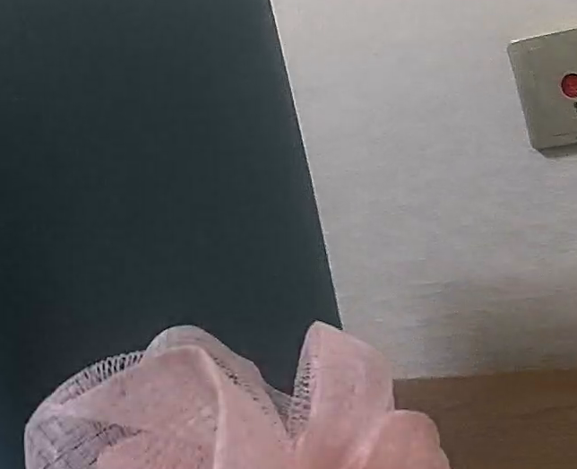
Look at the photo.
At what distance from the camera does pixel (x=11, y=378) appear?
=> It's 22.6 cm away.
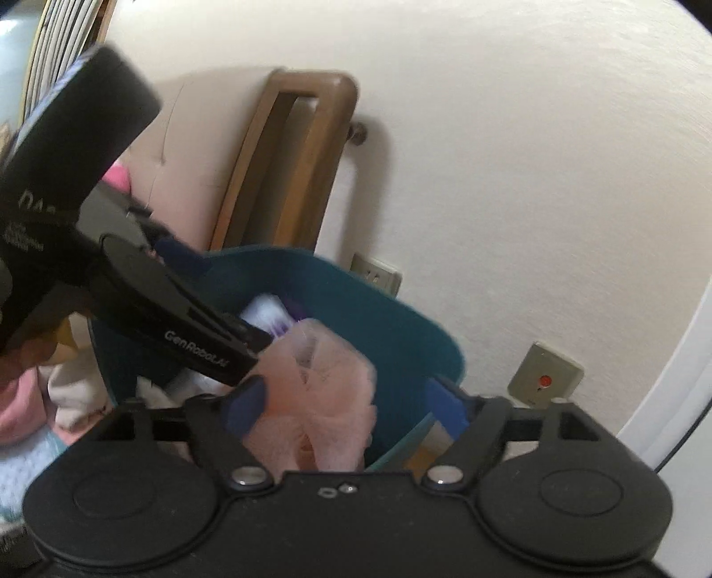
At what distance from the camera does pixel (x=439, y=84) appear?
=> It's 35.3 cm away.
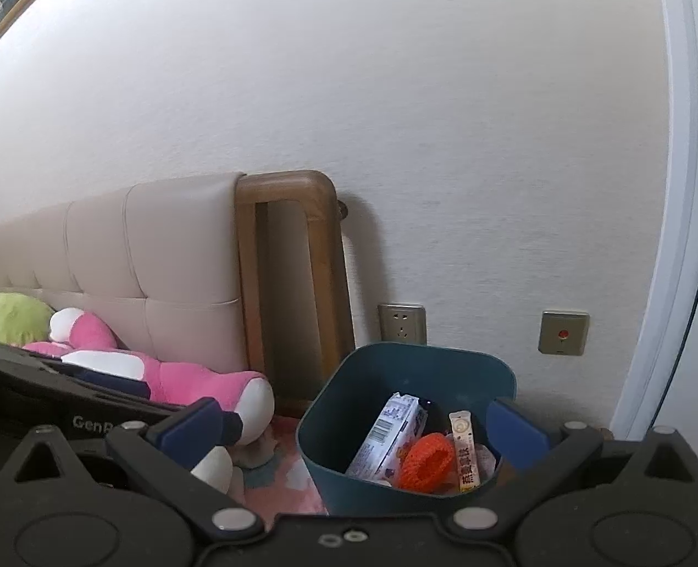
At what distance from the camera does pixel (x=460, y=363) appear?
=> It's 50.9 cm away.
